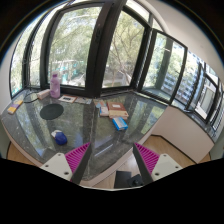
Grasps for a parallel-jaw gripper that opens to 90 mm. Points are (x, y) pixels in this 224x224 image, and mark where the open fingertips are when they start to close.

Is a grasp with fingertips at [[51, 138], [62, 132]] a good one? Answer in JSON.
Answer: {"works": true}

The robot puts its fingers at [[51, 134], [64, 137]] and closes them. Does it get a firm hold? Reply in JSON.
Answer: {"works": false, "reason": "finger_hits_object"}

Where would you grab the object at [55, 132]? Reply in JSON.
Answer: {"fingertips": [[53, 140], [65, 134]]}

